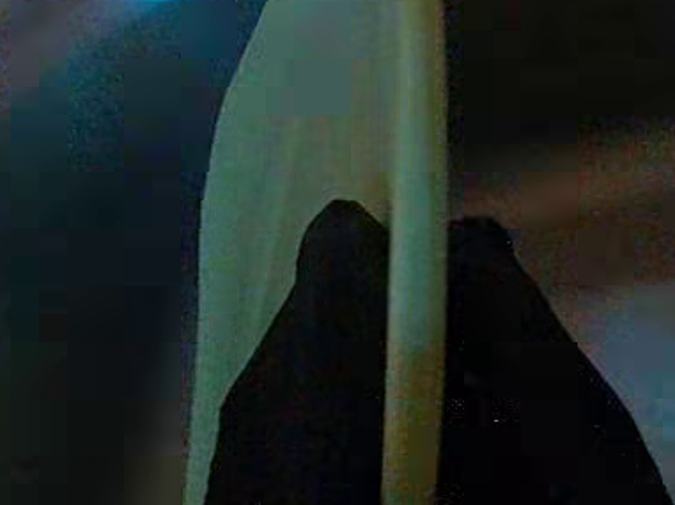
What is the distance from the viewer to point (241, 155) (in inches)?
8.19

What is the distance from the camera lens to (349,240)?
79 mm

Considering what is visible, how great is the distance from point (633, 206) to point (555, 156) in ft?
0.139

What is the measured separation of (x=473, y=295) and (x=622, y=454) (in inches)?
0.73

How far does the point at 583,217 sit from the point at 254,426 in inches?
11.82

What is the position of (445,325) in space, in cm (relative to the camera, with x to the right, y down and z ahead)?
(1.0, 0.6, 6.5)

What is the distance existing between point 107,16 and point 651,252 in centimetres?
25.9

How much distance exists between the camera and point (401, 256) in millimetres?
65

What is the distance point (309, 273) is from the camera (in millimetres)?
76

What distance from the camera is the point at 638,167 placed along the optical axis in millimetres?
324

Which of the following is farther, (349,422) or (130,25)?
(130,25)

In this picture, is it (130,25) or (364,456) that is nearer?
(364,456)

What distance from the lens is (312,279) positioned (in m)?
0.073

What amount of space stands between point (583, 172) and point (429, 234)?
29.3 centimetres

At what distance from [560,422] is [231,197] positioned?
16.4cm

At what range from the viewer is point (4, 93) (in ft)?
0.936

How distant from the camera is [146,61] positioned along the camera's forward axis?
11.68 inches

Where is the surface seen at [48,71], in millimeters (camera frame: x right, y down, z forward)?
(-120, -75, 290)

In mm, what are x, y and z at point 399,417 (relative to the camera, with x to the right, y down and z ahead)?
(5, 14, 61)

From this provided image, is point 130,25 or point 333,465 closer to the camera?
point 333,465

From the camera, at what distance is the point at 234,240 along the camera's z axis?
0.205 m
